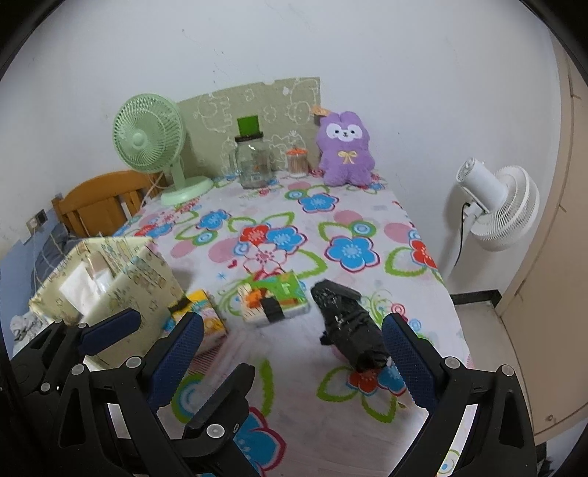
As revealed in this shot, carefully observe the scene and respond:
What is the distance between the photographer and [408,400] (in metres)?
0.152

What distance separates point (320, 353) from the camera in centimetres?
20.6

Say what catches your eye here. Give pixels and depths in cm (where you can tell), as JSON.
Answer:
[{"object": "glass jar", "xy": [254, 161]}, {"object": "yellow tissue pack", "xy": [206, 316]}, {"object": "pale yellow fabric basket", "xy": [147, 283], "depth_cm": 21.3}, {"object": "purple plush", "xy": [346, 150], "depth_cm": 48.9}, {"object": "green desk fan", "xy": [154, 147], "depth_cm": 42.2}, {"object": "green tissue pack", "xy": [276, 297], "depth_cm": 24.0}]

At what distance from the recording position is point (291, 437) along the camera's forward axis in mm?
142

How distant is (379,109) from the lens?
0.516m

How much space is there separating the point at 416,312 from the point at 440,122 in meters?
0.620

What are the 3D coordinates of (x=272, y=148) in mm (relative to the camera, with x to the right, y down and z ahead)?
(-59, -308, 626)

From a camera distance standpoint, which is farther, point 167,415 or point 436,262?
point 436,262

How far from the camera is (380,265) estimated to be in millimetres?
296

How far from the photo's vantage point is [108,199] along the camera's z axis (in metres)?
0.728

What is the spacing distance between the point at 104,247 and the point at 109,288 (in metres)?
0.138

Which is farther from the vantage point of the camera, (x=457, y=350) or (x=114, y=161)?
(x=114, y=161)

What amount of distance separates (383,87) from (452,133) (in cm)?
26.8

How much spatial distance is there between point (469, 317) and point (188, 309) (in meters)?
1.334

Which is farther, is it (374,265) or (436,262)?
(436,262)

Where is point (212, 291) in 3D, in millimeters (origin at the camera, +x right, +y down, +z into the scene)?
(-107, 54, 286)

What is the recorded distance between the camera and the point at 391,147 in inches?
22.78

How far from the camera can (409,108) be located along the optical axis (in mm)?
493
